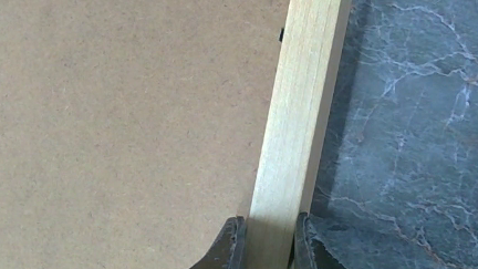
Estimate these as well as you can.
[request] Along the approach vector, what's the offset from the TCP to the wood strip at (294,166)?
[reply] 1.3 centimeters
[request] Looking at the image, how far left or right of the fingertips is the wood strip at (294,166)?
[reply] right: 0.7 centimeters
